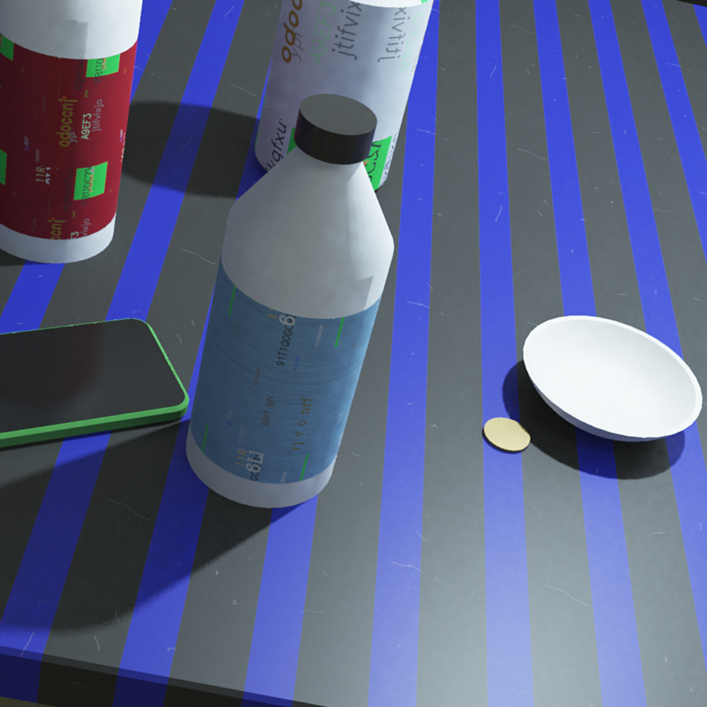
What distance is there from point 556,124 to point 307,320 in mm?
461

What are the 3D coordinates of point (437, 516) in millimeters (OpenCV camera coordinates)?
(38, 74, 621)

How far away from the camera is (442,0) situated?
1.069 m

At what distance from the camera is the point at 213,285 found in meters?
0.720

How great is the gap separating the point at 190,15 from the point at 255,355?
1.560 feet

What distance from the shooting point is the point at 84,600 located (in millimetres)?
542

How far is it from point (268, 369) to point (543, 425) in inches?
7.42

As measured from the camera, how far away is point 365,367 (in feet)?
2.276

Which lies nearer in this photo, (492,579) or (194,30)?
(492,579)

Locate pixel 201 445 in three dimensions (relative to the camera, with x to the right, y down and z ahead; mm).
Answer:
(-66, 40, 598)

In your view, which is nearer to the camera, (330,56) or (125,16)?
(125,16)

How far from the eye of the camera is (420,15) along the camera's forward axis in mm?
748

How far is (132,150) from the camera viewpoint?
2.642ft

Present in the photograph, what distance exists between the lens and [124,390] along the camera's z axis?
63.0 centimetres

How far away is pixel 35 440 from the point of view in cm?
60.1

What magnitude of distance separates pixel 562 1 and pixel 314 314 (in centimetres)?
66.8

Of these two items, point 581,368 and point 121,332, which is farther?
point 581,368
